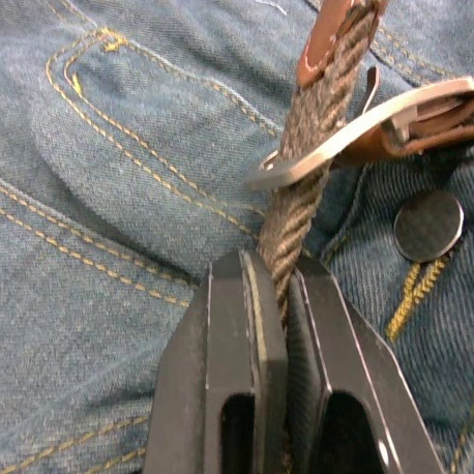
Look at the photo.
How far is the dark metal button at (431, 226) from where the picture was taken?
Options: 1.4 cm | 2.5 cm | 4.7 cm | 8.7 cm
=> 8.7 cm
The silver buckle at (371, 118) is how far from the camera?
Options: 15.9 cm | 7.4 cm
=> 7.4 cm
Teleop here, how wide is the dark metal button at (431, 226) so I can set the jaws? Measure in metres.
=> 0.015 m
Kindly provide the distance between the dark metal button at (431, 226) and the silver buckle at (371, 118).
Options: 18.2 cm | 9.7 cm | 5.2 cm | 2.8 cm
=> 2.8 cm
